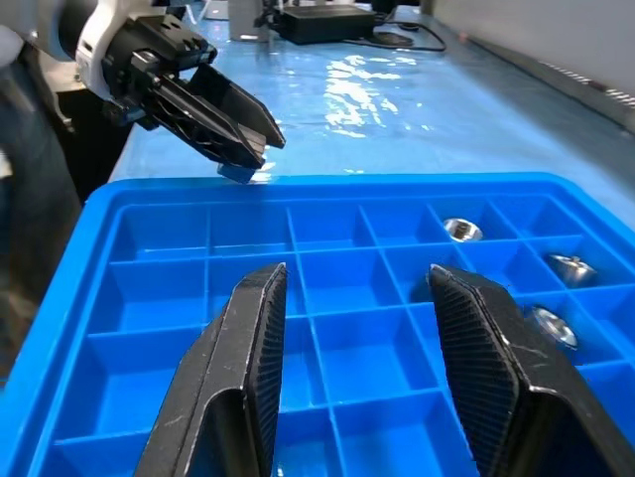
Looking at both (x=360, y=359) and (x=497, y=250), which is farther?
(x=497, y=250)

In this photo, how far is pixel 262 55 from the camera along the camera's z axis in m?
0.701

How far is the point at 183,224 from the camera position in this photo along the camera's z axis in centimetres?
26.3

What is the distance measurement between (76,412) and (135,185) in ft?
0.459

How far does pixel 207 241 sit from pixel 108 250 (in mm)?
59

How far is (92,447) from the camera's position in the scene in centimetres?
15.0

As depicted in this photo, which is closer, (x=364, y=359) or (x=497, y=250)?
(x=364, y=359)

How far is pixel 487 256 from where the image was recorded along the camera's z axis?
271mm

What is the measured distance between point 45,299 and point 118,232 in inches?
2.72

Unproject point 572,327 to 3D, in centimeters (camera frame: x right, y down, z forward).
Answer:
(15.6, 5.2, 23.1)

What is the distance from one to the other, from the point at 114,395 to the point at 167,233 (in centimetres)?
11.0

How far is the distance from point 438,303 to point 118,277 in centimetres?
18.8

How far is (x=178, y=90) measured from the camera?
223 millimetres

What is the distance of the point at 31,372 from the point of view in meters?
0.153

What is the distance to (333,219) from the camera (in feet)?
0.930

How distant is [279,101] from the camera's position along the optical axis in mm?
536

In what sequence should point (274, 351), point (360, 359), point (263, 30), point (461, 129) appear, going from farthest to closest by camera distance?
point (263, 30), point (461, 129), point (360, 359), point (274, 351)

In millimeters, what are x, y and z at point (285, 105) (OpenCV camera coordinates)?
(-36, -183, 528)

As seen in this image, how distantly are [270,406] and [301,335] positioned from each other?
0.139 meters

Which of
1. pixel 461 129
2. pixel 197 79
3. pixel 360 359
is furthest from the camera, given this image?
pixel 461 129

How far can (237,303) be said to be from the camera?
0.078m

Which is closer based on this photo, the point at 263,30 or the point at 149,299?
the point at 149,299

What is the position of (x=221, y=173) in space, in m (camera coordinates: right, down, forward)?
(-0.059, -0.044, 0.254)
